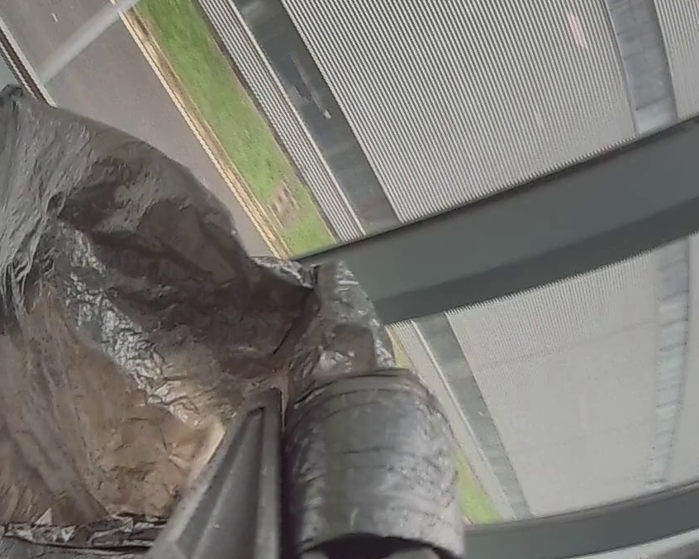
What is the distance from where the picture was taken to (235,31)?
55.0cm

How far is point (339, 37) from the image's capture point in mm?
548

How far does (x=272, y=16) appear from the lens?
533 millimetres

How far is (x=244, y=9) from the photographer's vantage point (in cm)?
52.6

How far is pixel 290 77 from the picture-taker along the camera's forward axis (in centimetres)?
59.3
